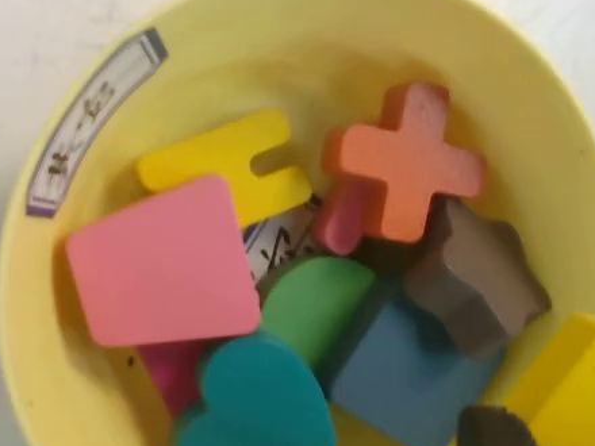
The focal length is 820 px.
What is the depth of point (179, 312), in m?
0.16
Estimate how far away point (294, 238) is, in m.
0.19
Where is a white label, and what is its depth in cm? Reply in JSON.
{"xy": [96, 116], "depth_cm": 14.9}
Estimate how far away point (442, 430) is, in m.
0.18
